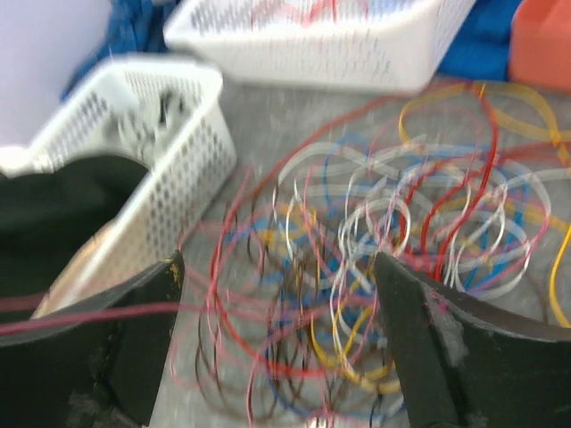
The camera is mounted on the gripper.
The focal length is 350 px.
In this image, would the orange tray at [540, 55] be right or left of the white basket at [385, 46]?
right
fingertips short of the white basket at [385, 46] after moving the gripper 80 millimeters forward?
yes
